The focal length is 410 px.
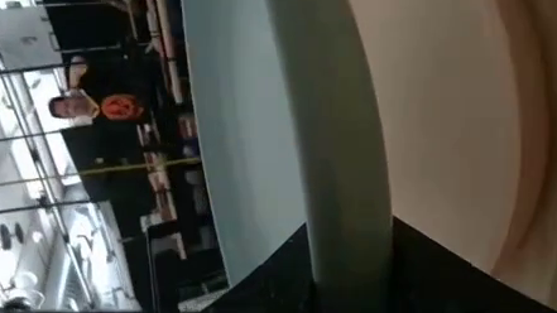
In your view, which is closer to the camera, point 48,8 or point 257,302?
point 257,302

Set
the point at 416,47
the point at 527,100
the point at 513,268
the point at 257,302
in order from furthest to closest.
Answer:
1. the point at 416,47
2. the point at 513,268
3. the point at 527,100
4. the point at 257,302

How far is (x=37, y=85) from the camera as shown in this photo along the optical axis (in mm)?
2895

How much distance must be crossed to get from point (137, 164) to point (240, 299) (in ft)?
9.96

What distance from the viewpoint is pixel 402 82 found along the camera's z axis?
0.659 ft

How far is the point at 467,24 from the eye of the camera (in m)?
0.15

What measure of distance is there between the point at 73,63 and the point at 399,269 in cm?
301.3

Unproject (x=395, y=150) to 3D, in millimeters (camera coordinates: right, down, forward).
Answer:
(64, -3, 217)

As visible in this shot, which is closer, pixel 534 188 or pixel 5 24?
pixel 534 188

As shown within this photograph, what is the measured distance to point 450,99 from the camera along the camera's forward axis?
0.551ft

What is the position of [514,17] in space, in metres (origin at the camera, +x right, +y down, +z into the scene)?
(0.077, -0.046, 0.127)

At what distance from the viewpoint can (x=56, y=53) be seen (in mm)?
2822

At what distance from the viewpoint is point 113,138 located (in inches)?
113.30

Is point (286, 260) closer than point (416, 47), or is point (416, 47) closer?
point (286, 260)

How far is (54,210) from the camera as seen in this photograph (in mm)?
3268

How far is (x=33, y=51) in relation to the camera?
282.5 cm

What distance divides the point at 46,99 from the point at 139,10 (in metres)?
0.91

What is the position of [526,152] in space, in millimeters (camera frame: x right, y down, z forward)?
(81, -2, 126)

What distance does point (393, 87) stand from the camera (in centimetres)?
20.9

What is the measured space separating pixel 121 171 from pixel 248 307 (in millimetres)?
3077

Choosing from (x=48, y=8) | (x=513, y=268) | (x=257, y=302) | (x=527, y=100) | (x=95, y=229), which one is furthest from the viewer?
(x=95, y=229)

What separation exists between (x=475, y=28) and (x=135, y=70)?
111.86 inches

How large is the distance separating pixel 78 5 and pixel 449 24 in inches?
115.29
